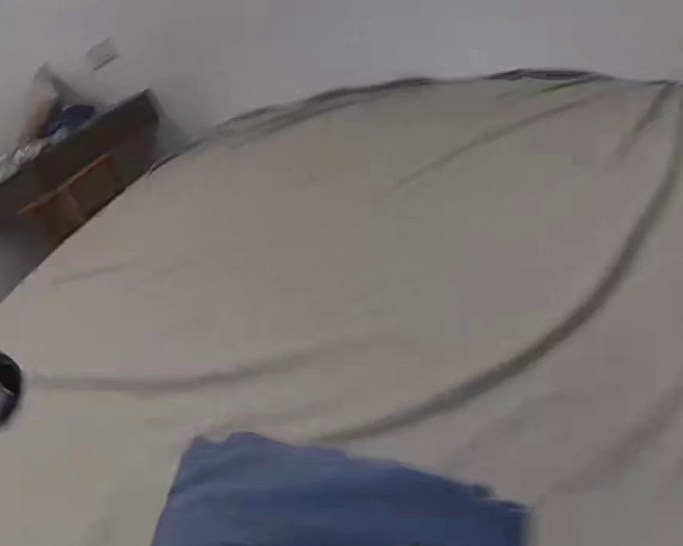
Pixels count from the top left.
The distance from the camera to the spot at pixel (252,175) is 95.7 cm.
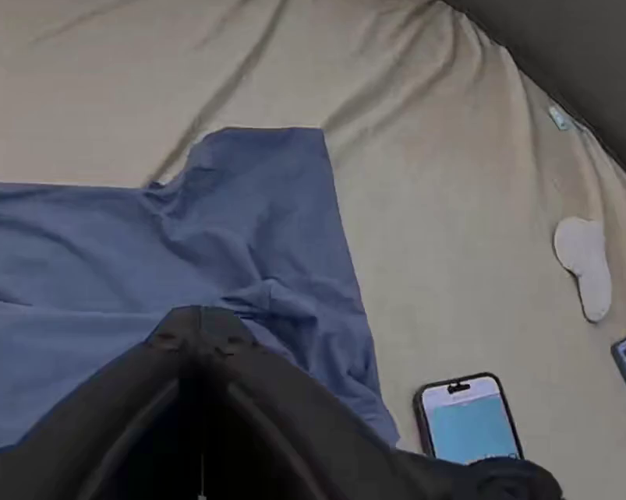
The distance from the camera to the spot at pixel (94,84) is 52.7 cm.
